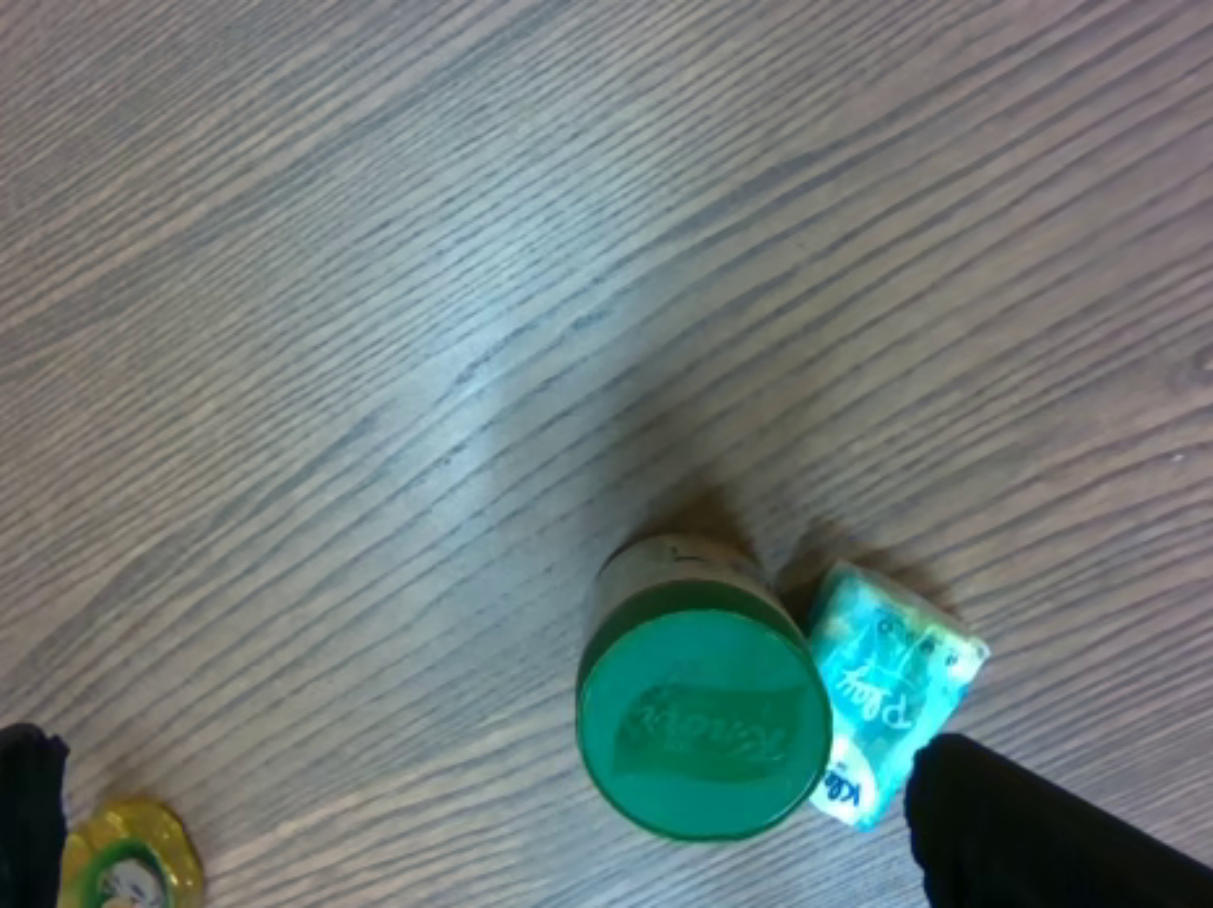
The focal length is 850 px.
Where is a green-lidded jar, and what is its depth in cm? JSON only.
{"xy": [704, 698], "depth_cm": 21.4}
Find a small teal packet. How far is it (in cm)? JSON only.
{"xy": [899, 662], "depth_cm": 26.3}
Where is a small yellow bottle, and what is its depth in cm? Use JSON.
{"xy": [131, 880], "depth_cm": 31.1}
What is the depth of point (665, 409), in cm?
28.6
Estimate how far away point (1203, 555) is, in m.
0.272
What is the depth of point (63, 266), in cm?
30.4
